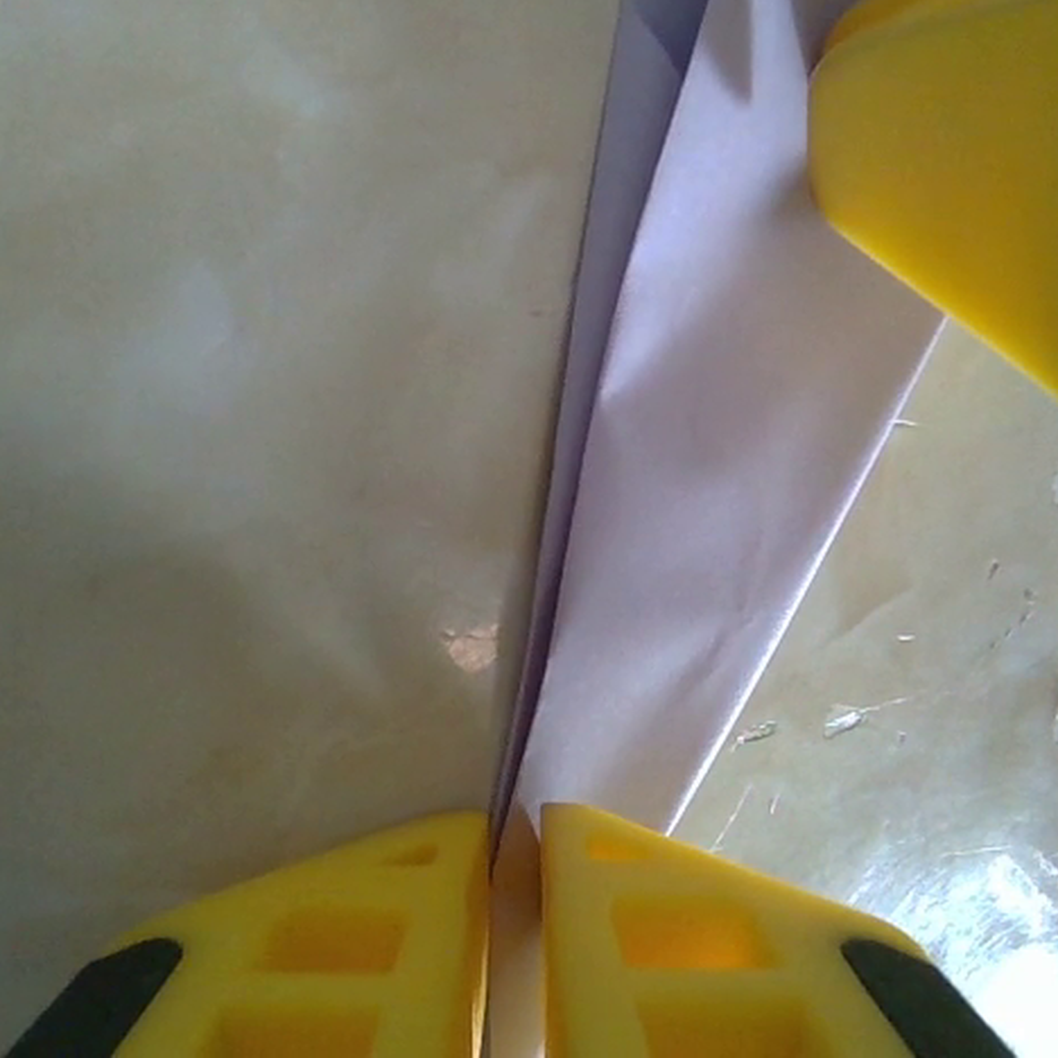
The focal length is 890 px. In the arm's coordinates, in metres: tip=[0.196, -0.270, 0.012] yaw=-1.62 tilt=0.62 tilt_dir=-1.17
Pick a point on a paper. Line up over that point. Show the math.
Paper: pixel (699, 471)
Going straight down, the gripper lands at: (510, 847)
Gap right in the image ≈ 0.023 m
Gap up in the image ≈ 0.038 m
Image right, in the arm's axes = (cos(yaw), sin(yaw)) = (cos(-1.62), sin(-1.62)) = (-0.049, -0.999)
Image up, in the arm's axes = (-sin(yaw), cos(yaw)) = (0.999, -0.049)
Move = gap right × image right + gap up × image up = 0.023 × (-0.049, -0.999) + 0.038 × (0.999, -0.049) = (0.037, -0.025) m
New position = tip + move = (0.196, -0.270) + (0.037, -0.025) = (0.233, -0.295) m
Distance to move = √(0.037² + (-0.025)²) = 0.045 m
Lined up to begin with (within 0.02 m)? 0.045 ≥ 0.02, so no
